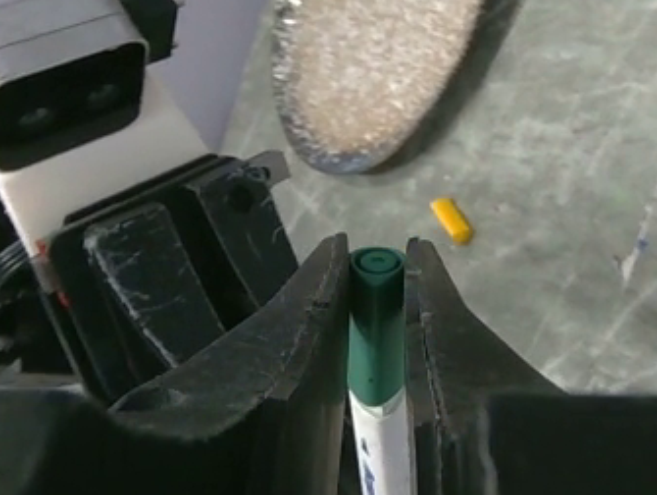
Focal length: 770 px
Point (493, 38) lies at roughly 451 mm from the camera.
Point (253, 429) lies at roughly 65 mm from the camera.
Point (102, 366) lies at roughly 218 mm from the camera.
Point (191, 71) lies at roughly 769 mm from the camera.
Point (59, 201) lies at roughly 219 mm from the camera.
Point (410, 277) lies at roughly 121 mm from the camera.
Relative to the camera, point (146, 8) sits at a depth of 209 mm.
